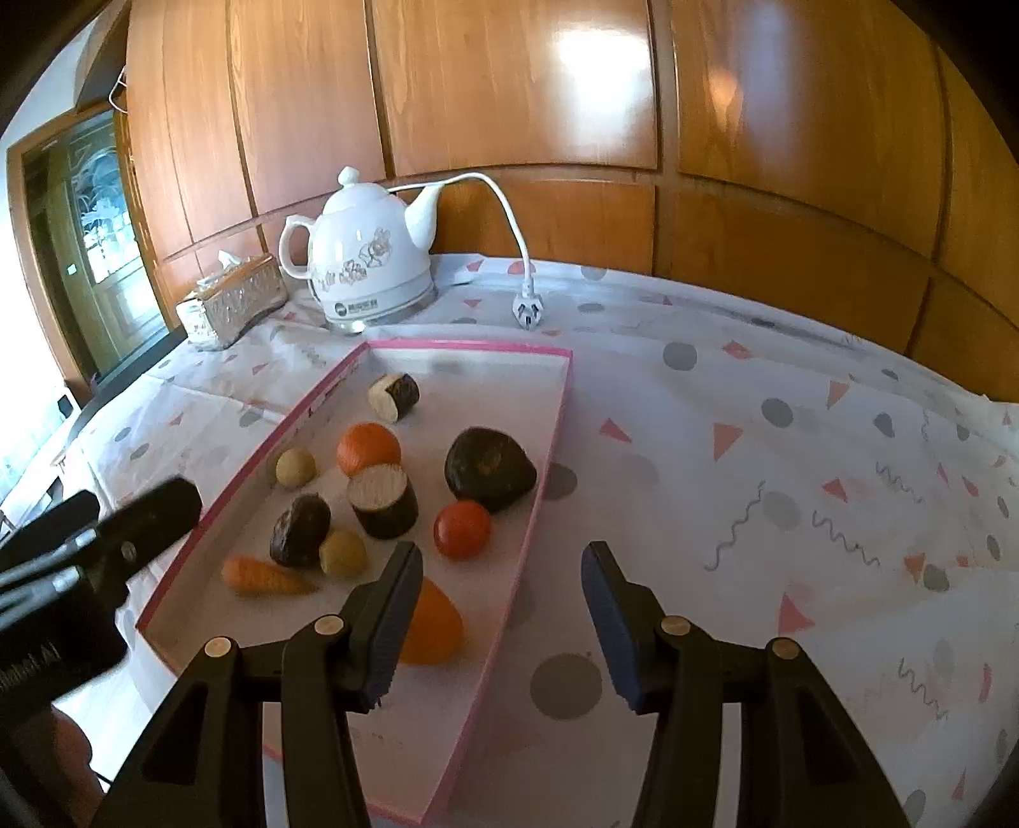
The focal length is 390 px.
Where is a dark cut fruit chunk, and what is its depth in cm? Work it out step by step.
Pixel: (490, 470)
Endpoints: (461, 432), (510, 504)
Span in pixels = sqrt((510 - 461)^2 + (504 - 432)^2) = 87 px
Actual span ≈ 4.8 cm
Distance = focal length * actual span / span in pixels = 390 * 4.8 / 87 = 21.5 cm
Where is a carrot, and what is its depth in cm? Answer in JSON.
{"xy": [249, 576], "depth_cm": 17.0}
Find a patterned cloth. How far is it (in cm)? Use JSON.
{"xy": [765, 467], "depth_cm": 23.0}
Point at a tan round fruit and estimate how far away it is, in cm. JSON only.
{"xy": [295, 467], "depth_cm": 22.8}
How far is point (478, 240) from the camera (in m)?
0.489
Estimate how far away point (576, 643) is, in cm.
15.8
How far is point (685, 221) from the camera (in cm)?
36.6
